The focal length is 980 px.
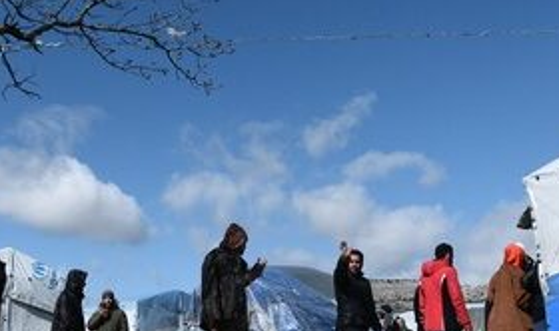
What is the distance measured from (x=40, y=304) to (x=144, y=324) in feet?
12.6

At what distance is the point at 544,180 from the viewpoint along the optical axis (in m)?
11.3

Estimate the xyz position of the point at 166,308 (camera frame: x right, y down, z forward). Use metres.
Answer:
(-2.27, 2.85, 20.03)

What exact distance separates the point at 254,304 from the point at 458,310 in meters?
5.50

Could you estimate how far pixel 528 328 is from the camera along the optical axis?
9.86 m

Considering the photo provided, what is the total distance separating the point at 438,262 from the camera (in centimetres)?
1036

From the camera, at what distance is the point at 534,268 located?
10.6 m

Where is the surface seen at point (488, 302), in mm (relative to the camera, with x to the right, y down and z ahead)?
(2240, 1458, 10601)

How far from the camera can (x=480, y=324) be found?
730 inches

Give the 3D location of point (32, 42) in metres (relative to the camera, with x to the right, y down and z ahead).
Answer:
(-2.43, -1.21, 9.61)

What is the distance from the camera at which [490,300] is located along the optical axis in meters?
10.4

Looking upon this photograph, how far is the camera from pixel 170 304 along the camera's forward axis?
19.9 metres

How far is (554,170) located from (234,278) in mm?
4040

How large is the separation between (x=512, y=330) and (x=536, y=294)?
1051 millimetres

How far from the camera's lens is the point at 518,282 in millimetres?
10111

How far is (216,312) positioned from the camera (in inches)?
374
